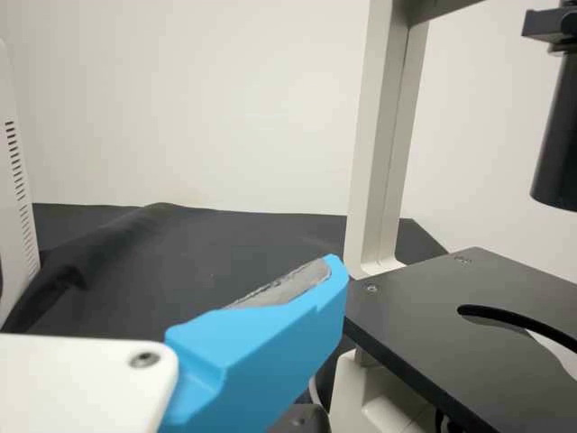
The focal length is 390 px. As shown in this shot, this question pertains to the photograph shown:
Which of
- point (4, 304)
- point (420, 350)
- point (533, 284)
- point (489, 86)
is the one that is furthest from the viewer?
point (489, 86)

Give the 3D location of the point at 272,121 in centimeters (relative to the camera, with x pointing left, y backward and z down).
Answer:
(4.4, -103.3, -24.9)

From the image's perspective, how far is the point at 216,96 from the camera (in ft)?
3.340

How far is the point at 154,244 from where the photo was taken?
2.714 ft

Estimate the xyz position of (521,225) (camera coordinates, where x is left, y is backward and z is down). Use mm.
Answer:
(-623, -1065, 25)

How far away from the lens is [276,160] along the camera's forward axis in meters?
1.064

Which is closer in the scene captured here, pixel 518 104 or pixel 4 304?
pixel 4 304

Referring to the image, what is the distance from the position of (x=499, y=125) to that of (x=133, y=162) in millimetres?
959

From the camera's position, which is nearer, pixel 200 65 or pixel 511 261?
pixel 511 261

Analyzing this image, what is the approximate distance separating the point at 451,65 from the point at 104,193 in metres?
0.972

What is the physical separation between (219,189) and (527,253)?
2.844 feet

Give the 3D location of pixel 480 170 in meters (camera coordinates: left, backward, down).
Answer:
(-0.494, -1.026, -0.116)

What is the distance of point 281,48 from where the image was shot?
981 mm

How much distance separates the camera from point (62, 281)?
599mm

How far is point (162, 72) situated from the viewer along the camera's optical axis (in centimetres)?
100.9

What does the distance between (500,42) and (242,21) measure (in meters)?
0.618

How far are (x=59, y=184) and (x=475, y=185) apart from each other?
3.708ft

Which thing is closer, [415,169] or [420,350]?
[420,350]

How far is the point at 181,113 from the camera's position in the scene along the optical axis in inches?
40.80

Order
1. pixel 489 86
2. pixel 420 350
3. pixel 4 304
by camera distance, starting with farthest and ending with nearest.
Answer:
pixel 489 86
pixel 4 304
pixel 420 350

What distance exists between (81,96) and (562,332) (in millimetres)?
1130

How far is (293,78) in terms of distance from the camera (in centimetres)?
100.2

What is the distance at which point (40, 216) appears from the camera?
1001mm
